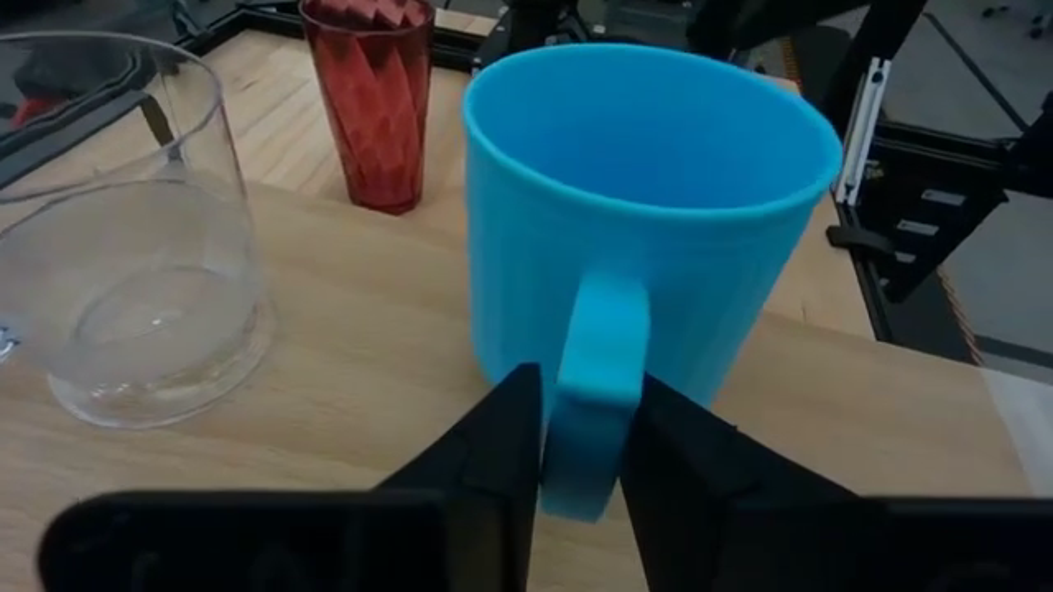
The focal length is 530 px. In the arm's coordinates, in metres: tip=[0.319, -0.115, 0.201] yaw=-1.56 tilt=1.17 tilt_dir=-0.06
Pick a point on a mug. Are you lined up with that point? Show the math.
Mug: pixel (658, 216)
Where the gripper would land if it went straight down: (579, 394)
Offset right in the picture ~ 0.006 m
Offset up in the picture ~ 0.012 m
Picture right, in the arm's axes = (cos(yaw), sin(yaw)) = (cos(-1.56), sin(-1.56)) = (0.011, -1.000)
Picture up, in the arm's axes = (-sin(yaw), cos(yaw)) = (1.000, 0.011)
Move = offset right * picture right + offset up * picture up = 0.006 * (0.011, -1.000) + 0.012 * (1.000, 0.011) = (0.012, -0.006) m
Target = tip + move = (0.319, -0.115) + (0.012, -0.006) = (0.331, -0.121) m
Length of the move = sqrt(0.012**2 + (-0.006)**2) = 0.013 m
Lined up (within 0.02 m)? 0.013 < 0.02, so yes
